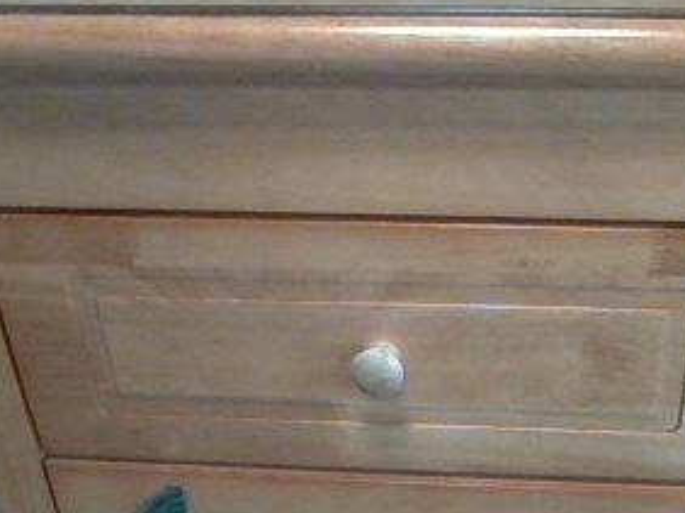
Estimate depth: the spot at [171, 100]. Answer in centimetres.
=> Around 41.9 cm.
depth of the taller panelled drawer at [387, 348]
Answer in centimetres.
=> Around 45.7 cm.
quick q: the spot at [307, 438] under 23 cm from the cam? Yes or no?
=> No.
